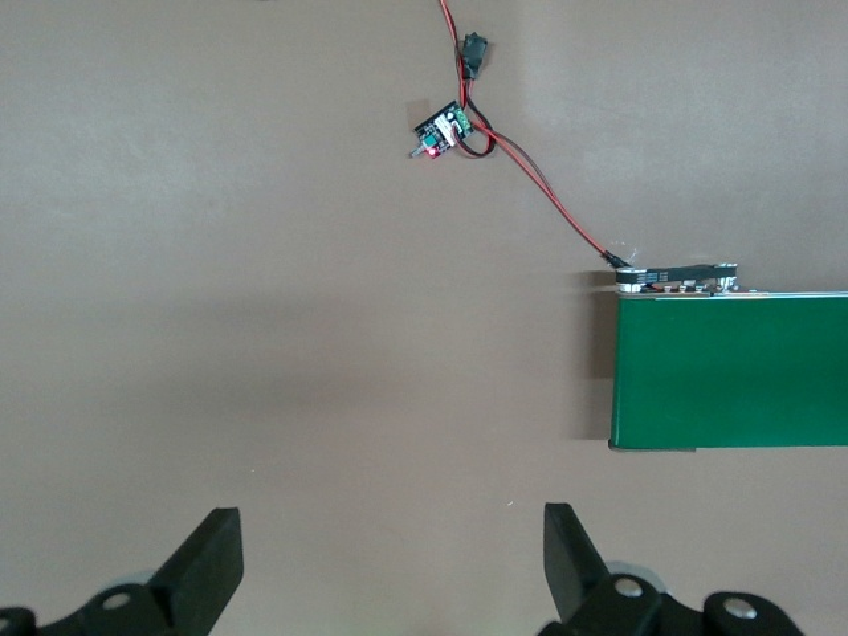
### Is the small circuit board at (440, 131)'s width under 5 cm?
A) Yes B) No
A)

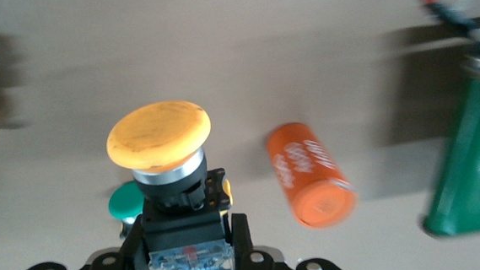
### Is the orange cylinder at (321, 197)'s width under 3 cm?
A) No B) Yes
A)

